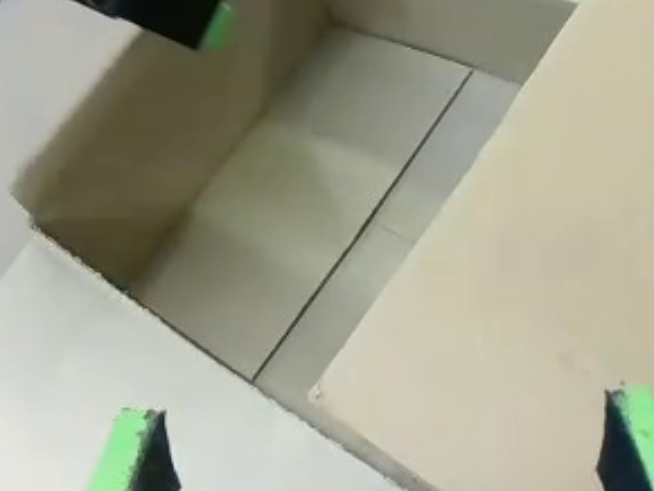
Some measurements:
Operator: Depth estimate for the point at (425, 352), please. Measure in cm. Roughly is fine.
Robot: approximately 30 centimeters
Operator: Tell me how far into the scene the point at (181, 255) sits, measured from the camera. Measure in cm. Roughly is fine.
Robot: approximately 53 centimeters
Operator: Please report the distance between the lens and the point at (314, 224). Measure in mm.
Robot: approximately 500 millimeters
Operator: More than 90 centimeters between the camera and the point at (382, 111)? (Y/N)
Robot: N
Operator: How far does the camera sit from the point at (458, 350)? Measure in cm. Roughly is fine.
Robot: approximately 30 centimeters
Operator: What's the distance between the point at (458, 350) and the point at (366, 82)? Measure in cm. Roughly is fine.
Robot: approximately 28 centimeters
